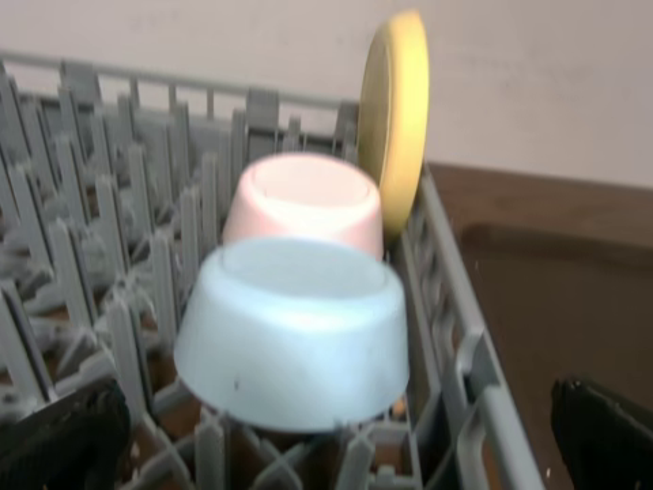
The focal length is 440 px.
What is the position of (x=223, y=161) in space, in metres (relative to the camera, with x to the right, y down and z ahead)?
(-0.108, -0.088, 0.469)

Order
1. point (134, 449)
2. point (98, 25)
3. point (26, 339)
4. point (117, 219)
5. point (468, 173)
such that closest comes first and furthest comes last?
1. point (26, 339)
2. point (134, 449)
3. point (117, 219)
4. point (98, 25)
5. point (468, 173)

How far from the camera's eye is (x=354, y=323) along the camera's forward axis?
18.4 cm

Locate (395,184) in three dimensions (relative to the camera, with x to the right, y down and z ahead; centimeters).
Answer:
(4.9, -4.3, 31.5)

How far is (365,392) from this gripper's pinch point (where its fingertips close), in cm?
10.0

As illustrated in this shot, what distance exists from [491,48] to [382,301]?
464mm

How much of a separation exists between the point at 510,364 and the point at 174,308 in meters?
0.236

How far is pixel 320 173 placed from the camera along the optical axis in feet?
1.051

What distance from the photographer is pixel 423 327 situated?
25.8 centimetres

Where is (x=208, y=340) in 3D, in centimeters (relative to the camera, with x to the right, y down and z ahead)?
(-5.0, 4.1, 18.8)

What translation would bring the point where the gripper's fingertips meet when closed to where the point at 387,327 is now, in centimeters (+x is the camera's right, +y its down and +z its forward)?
(2.6, 0.3, 10.3)

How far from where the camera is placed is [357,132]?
0.449m

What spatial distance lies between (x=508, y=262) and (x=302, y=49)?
341 millimetres

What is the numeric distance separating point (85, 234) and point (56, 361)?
0.117 metres

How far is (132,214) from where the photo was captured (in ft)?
1.225

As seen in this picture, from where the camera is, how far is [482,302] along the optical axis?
37.1 centimetres

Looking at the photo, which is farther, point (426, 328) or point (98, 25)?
point (98, 25)

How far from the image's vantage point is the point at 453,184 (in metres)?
0.563

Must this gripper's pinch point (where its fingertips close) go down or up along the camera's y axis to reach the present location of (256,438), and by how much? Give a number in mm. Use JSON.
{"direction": "down", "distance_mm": 66}

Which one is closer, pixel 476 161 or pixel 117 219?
pixel 117 219

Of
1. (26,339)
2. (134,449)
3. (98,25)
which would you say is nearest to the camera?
(26,339)

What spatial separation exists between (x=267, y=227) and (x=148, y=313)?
10.3 centimetres

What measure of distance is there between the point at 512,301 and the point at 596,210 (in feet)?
0.884

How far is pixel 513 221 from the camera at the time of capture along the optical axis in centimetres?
49.7

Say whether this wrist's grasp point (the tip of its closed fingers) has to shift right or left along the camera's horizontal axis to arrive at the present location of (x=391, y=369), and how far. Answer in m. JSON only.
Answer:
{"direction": "right", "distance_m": 0.029}

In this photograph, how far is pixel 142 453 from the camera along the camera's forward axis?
0.235m

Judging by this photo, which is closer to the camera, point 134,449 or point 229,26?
point 134,449
